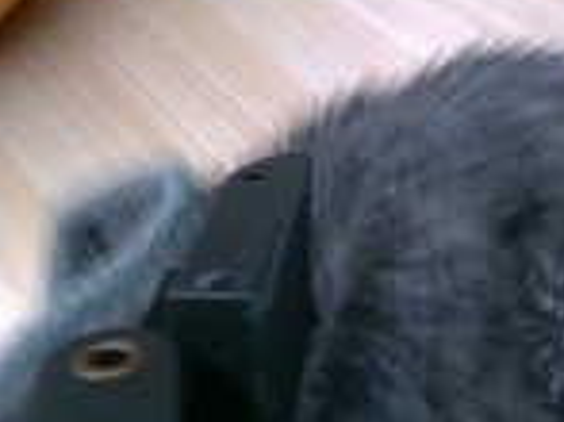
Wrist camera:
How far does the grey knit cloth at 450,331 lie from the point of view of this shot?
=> roughly 0.089 metres
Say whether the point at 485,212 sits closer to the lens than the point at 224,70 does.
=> yes
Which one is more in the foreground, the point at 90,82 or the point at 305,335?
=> the point at 305,335
